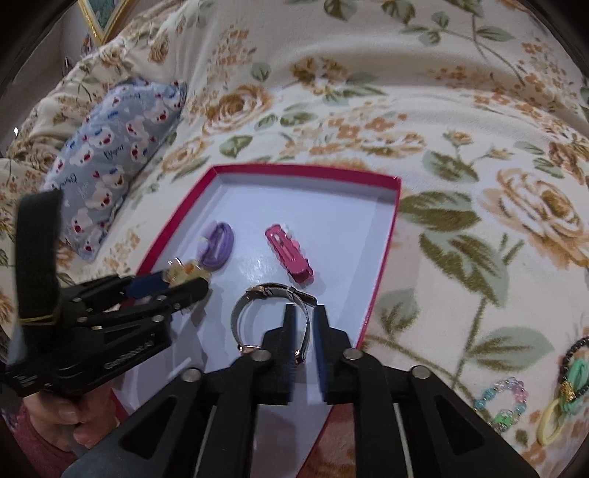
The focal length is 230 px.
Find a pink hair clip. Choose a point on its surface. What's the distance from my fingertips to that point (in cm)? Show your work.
Where the fingertips would meet: at (300, 314), depth ≈ 12.9 cm
Pink hair clip: at (287, 248), depth ≈ 17.6 cm
Ahead = object depth - fingertip depth = 17.6 - 12.9 = 4.7 cm
Right of the fingertips ≈ -1.0 cm
Down from the fingertips ≈ -4.0 cm
Total distance = sqrt(ahead^2 + right^2 + down^2) = sqrt(4.7^2 + (-1.0)^2 + (-4.0)^2) = 6.3 cm
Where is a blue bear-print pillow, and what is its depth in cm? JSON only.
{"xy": [119, 136], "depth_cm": 38.2}
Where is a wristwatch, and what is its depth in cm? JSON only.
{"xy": [271, 289], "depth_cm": 16.5}
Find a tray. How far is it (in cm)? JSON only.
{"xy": [340, 214], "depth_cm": 19.2}
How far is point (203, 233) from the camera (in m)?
0.216
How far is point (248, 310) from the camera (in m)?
0.168
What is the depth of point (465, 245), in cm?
14.5
